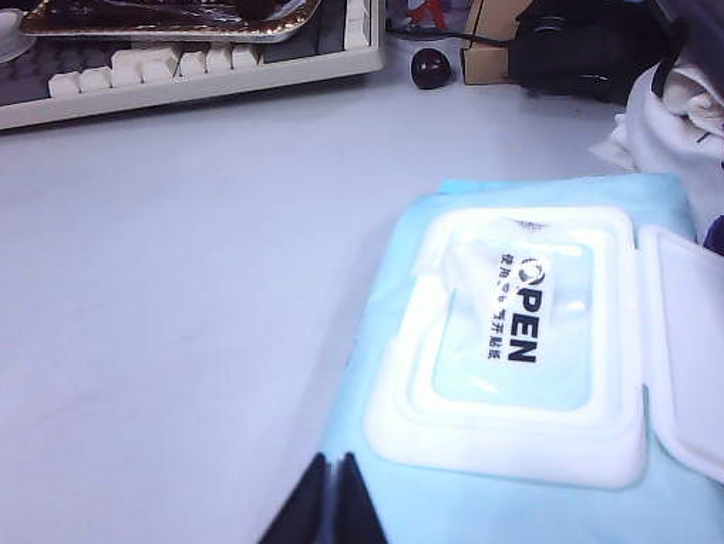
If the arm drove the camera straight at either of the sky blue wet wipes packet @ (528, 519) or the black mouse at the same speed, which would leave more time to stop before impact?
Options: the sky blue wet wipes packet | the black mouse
the black mouse
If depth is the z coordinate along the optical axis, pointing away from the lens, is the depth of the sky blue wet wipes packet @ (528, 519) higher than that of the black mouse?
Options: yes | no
no
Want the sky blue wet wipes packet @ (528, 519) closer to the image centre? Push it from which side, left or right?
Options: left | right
right
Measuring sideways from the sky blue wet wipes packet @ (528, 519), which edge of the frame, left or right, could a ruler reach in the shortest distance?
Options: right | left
right
